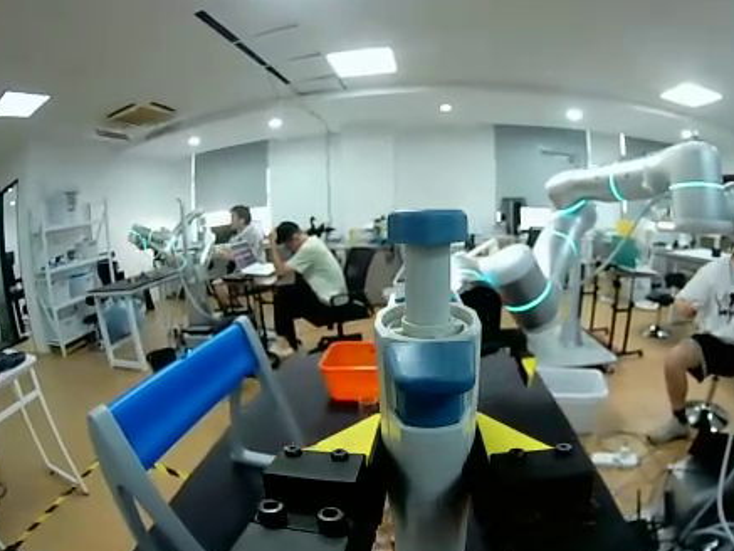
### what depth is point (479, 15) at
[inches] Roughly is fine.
80 inches

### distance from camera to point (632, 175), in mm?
584 millimetres

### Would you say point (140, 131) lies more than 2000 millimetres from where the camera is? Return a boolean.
true

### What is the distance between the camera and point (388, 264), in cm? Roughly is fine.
430 centimetres

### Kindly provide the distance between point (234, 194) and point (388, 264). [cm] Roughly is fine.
337 centimetres

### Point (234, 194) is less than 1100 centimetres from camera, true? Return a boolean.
true

